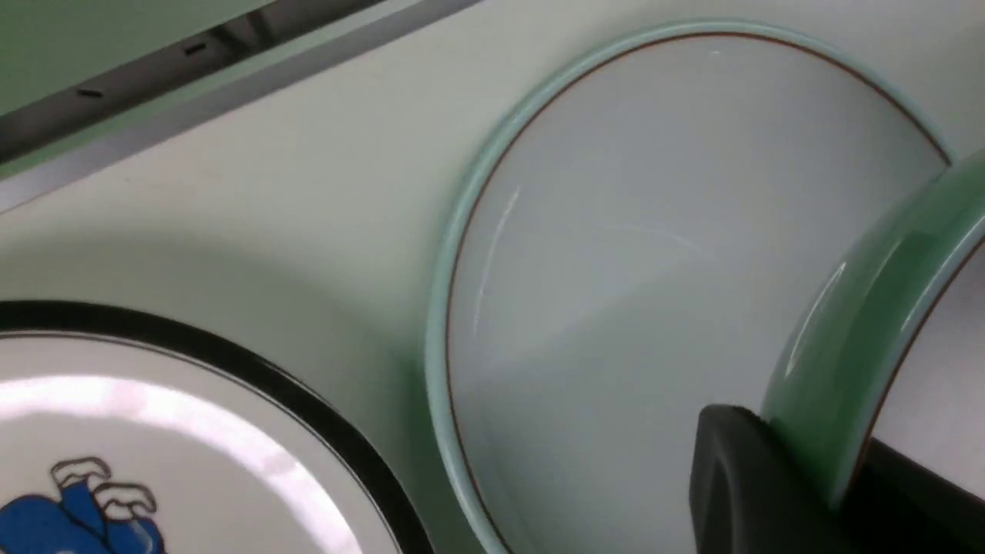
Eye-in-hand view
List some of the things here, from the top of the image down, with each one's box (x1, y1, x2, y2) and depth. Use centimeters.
- white plate green rim: [425, 19, 954, 554], 19.8 cm
- white plate black rim: [0, 300, 434, 554], 16.6 cm

